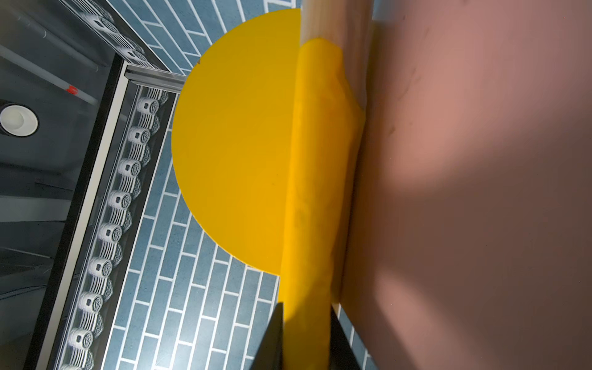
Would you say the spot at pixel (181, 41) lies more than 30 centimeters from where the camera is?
yep
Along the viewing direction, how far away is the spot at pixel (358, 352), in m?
The depth is 0.482 meters.
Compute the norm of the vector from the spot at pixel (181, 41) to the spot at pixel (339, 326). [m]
The distance is about 0.514 meters.
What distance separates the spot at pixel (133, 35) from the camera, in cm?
41.4 centimeters.
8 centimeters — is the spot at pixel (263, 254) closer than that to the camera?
nope
